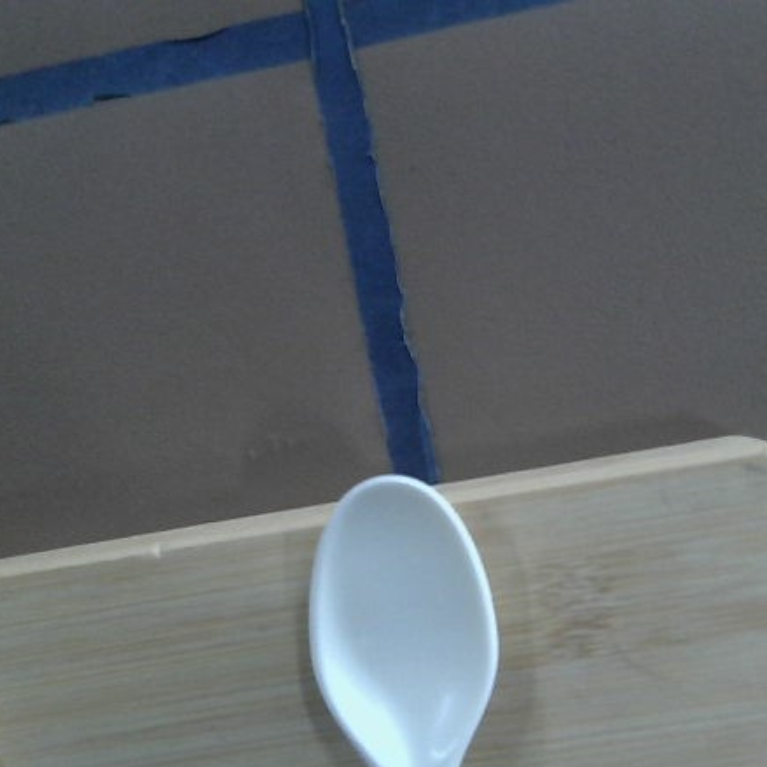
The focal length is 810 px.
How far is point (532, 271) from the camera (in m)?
0.17
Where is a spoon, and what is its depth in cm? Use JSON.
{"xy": [400, 649], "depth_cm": 14.5}
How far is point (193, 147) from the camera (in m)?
0.17
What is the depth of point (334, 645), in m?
0.14
